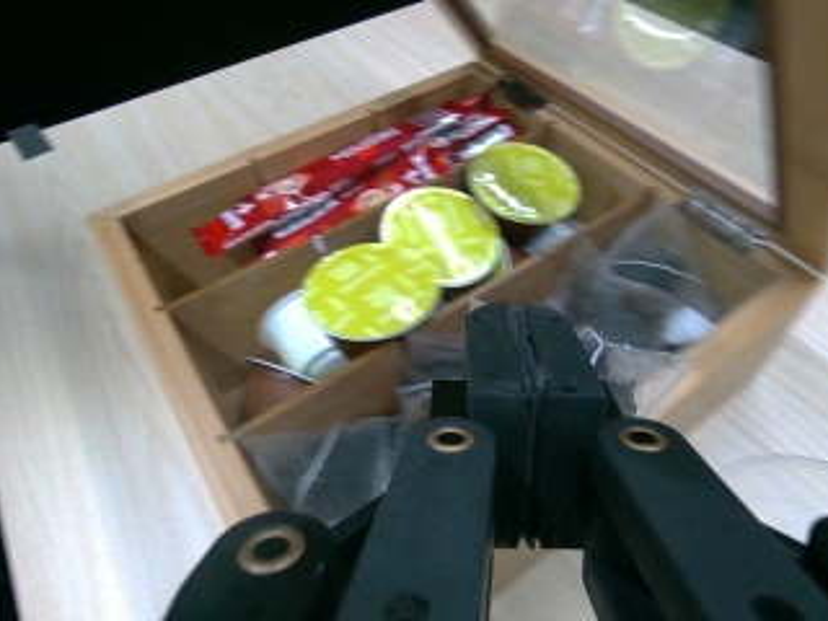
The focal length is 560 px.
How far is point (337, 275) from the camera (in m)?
0.222
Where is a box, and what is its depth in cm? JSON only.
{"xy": [197, 296], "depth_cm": 22.6}
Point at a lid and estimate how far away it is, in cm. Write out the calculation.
Location: (368, 285)
Endpoints: (306, 292), (438, 292)
Span in the image = 438 - 306 = 132 px
True span ~ 5.1 cm
Distance = focal length * true span / span in the image = 560 * 5.1 / 132 = 21.6 cm
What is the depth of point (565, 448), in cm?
7.8
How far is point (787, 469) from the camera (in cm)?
25.2
